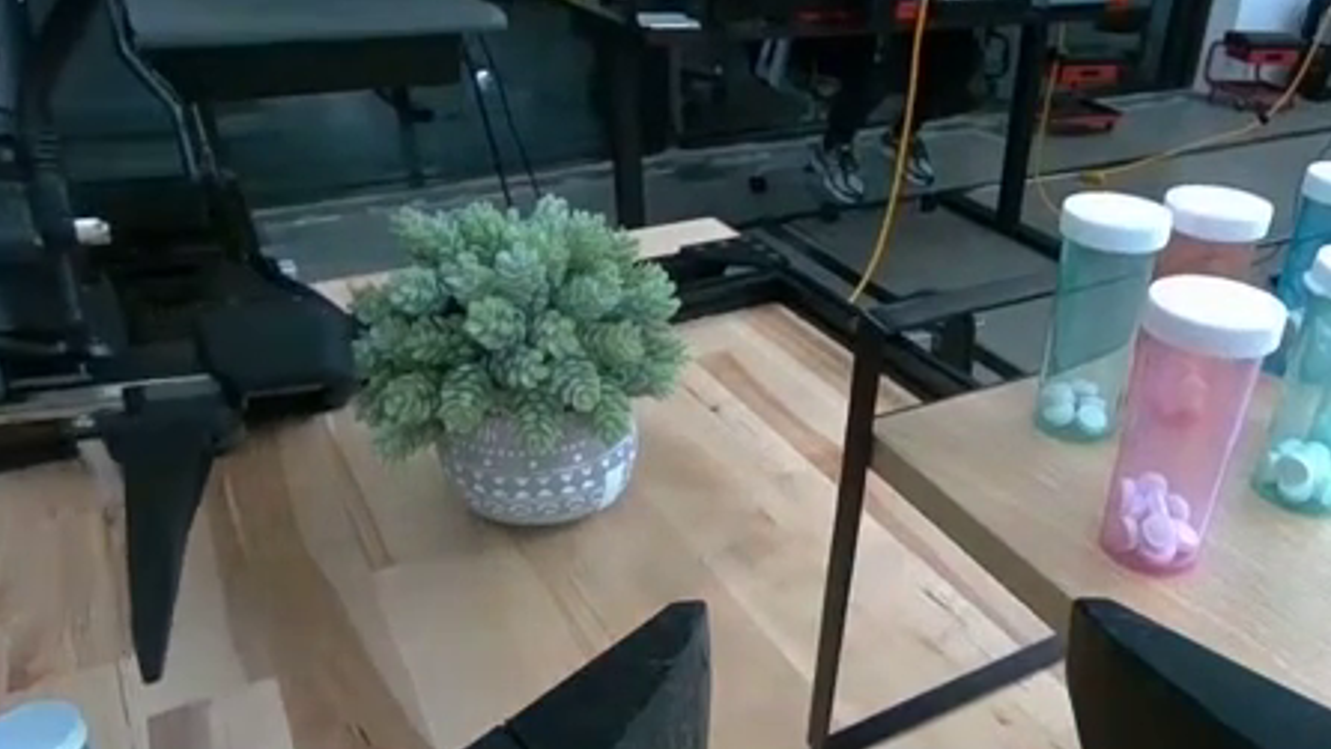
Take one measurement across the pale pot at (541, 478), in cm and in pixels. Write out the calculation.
Actual span ≈ 8.3 cm
Edge pixels: (446, 471), (631, 471)
Span in pixels = 631 - 446 = 185 px
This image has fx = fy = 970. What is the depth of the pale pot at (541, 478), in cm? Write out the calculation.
Distance from the camera = focal length * actual span / span in pixels = 970 * 8.3 / 185 = 43.5 cm
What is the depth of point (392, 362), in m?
0.41
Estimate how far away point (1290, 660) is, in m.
0.20
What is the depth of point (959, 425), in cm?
26.9
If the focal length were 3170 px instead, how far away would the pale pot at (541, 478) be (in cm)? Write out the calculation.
Distance from the camera = focal length * actual span / span in pixels = 3170 * 8.3 / 185 = 142.2 cm
